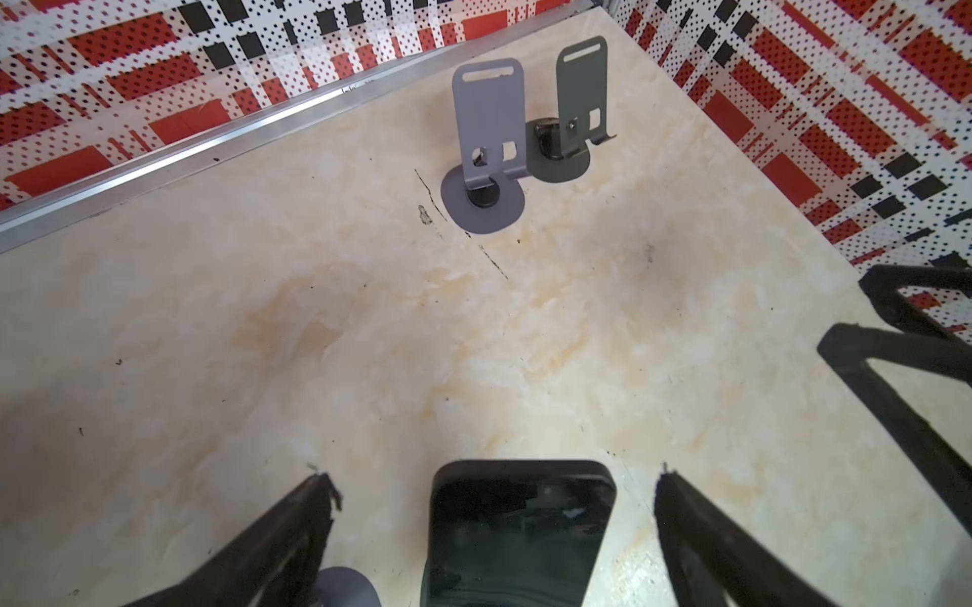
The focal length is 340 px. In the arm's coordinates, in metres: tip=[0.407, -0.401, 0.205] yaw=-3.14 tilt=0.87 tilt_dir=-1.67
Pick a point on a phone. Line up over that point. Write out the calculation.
Phone: at (517, 530)
Where the gripper would land: (479, 487)
Error right in the image ≈ 0.017 m
Error up in the image ≈ -0.016 m
Image right, in the arm's axes = (cos(yaw), sin(yaw)) = (cos(-3.14), sin(-3.14)) = (-1.000, -0.002)
Image up, in the arm's axes = (-sin(yaw), cos(yaw)) = (0.002, -1.000)
Move = error right × image right + error up × image up = 0.017 × (-1.000, -0.002) + (-0.016) × (0.002, -1.000) = (-0.017, 0.016) m
Goal = tip + move = (0.407, -0.401) + (-0.017, 0.016) = (0.390, -0.385) m
Distance to move = √((-0.017)² + 0.016²) = 0.023 m
Lined up already (within 0.02 m)? 0.023 ≥ 0.02, so no
